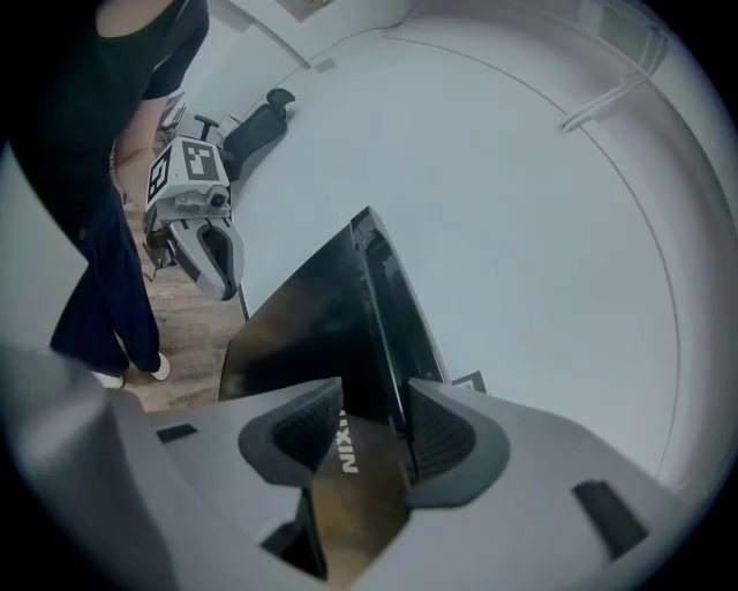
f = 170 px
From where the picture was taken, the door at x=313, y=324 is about 13.5 cm away.
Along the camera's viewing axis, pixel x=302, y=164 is 84.6 cm out.
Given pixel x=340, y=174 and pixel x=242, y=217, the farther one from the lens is pixel x=242, y=217.
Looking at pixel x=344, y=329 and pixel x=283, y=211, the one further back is pixel x=283, y=211.
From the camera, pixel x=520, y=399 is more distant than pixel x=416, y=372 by 32.9 cm.
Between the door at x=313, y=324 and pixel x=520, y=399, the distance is 70.1 cm.
